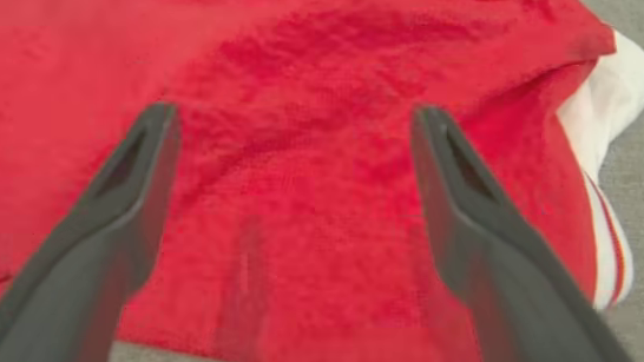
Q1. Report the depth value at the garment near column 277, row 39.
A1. About 15.8 cm.

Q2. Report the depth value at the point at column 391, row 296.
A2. About 16.2 cm.

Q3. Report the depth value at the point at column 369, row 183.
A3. About 17.3 cm.

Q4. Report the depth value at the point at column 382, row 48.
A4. About 16.7 cm.

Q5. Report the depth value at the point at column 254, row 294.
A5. About 16.0 cm.

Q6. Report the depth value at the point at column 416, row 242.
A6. About 16.9 cm.

